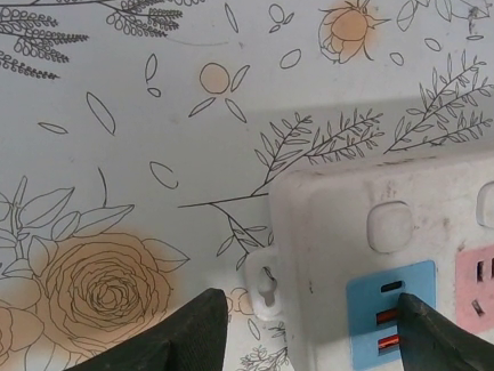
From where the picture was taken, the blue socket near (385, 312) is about 15cm away.
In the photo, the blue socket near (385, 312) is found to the right of the gripper.
